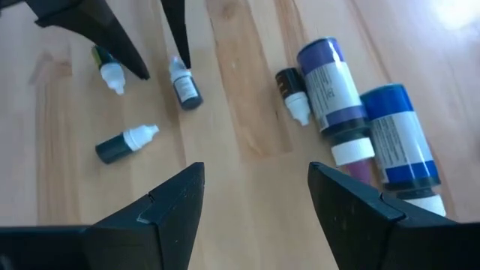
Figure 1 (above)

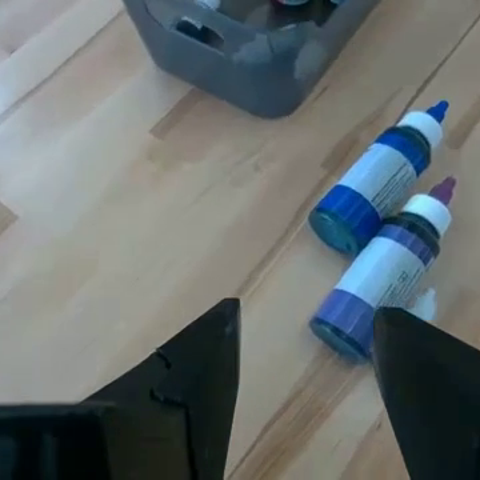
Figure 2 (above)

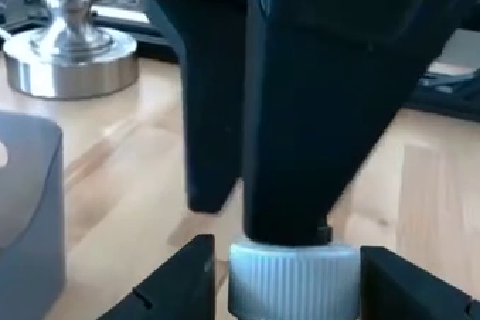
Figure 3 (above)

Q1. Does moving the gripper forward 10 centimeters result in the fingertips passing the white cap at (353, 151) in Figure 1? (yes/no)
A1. yes

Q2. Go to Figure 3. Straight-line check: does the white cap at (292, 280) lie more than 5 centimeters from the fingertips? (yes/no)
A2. no

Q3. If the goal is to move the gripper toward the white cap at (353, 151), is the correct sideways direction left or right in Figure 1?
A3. right

